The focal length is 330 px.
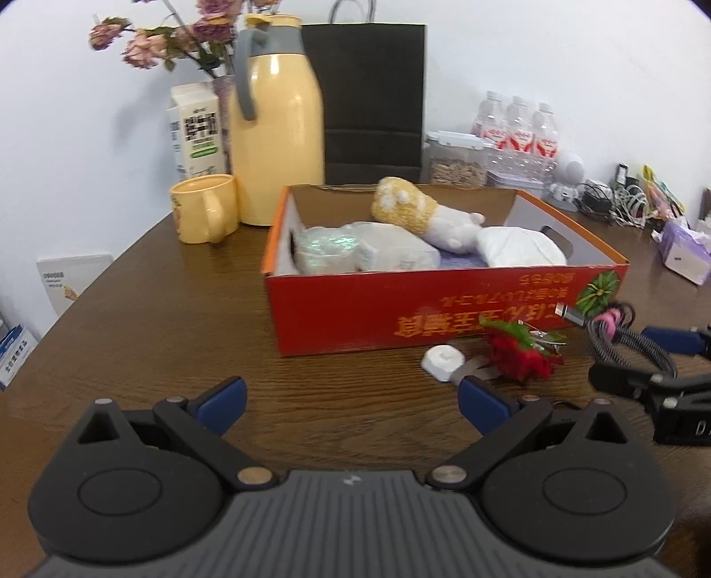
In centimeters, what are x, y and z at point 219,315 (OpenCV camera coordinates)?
(-12.2, 1.6, 28.7)

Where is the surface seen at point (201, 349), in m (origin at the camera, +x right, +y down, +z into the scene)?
(-0.124, 0.042, 0.248)

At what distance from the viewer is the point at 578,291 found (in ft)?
0.789

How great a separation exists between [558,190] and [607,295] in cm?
49.0

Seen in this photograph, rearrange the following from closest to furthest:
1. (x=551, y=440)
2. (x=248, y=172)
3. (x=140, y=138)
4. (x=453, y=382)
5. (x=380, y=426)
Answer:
(x=551, y=440) < (x=380, y=426) < (x=453, y=382) < (x=248, y=172) < (x=140, y=138)

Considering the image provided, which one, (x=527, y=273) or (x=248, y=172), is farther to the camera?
(x=248, y=172)

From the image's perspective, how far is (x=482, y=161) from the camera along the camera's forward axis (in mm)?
509

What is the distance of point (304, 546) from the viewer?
1.63 inches

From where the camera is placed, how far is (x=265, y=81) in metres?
0.352

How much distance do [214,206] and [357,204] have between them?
17.9cm

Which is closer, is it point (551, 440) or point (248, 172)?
point (551, 440)

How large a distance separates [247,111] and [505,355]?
387 millimetres

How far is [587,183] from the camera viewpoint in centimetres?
60.3

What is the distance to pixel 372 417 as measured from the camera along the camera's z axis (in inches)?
7.84

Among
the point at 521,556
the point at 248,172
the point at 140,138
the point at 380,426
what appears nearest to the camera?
the point at 521,556

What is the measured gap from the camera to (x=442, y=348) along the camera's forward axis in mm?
236

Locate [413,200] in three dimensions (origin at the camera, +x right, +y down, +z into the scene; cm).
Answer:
(6.3, -10.1, 33.2)

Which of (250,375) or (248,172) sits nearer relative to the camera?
(250,375)

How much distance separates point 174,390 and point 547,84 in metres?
0.832

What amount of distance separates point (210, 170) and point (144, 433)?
525 mm

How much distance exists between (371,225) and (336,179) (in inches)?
10.85

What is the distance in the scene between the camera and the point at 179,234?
42.5 cm

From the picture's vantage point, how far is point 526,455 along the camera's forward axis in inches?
2.40
